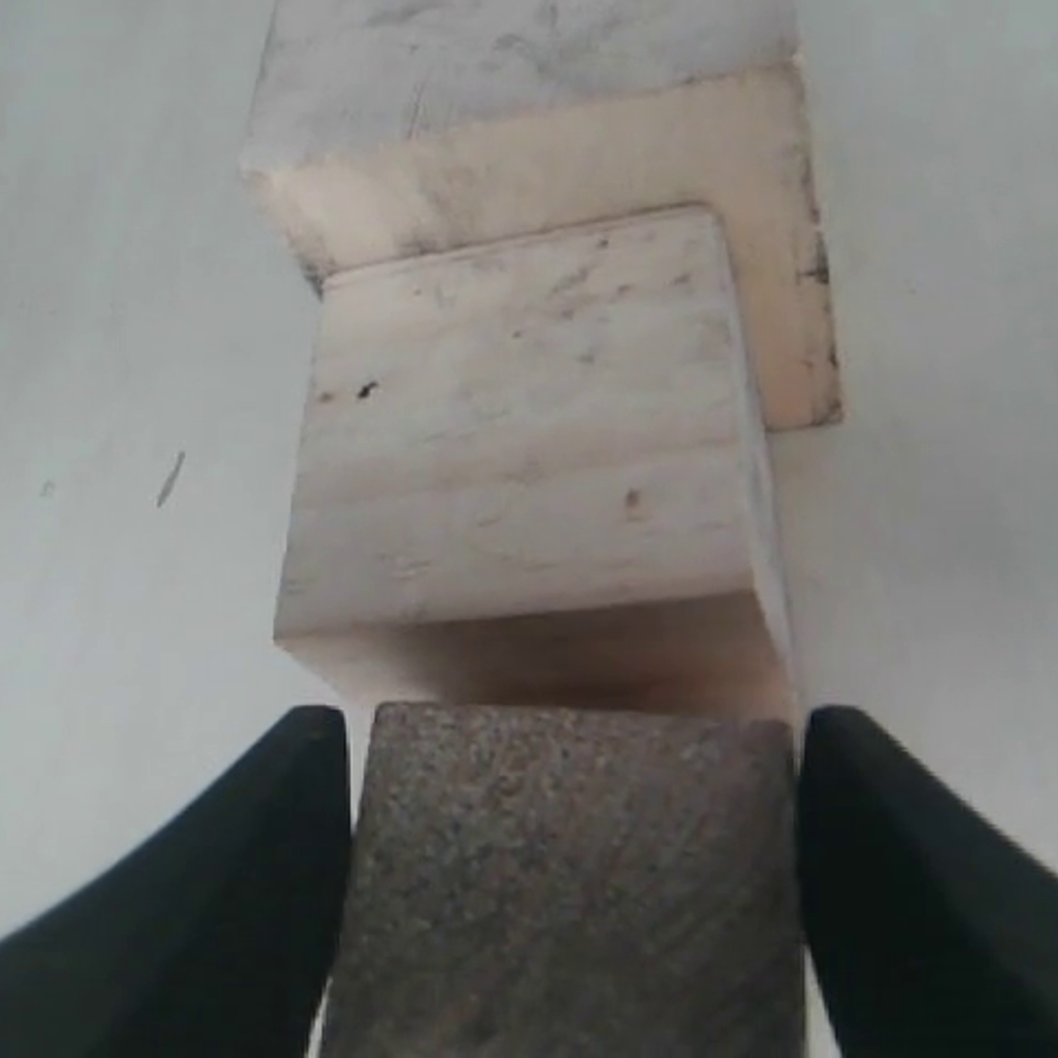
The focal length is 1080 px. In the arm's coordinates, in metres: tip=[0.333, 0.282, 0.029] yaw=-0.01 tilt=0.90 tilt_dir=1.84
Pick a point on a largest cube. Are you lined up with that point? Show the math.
Largest cube: at (532, 89)
Spot straight below the gripper: (584, 791)
Offset right in the image ~ 0.002 m
Offset up in the image ~ 0.080 m
Image right, in the arm's axes = (cos(yaw), sin(yaw)) = (cos(-0.01), sin(-0.01)) = (1.000, -0.010)
Image up, in the arm's axes = (-sin(yaw), cos(yaw)) = (0.010, 1.000)
Move = offset right * image right + offset up * image up = 0.002 * (1.000, -0.010) + 0.080 * (0.010, 1.000) = (0.003, 0.080) m
New position = tip + move = (0.333, 0.282) + (0.003, 0.080) = (0.336, 0.362) m
Length of the move = sqrt(0.003**2 + 0.080**2) = 0.080 m
Lined up (within 0.02 m)? 0.080 >= 0.02, so no
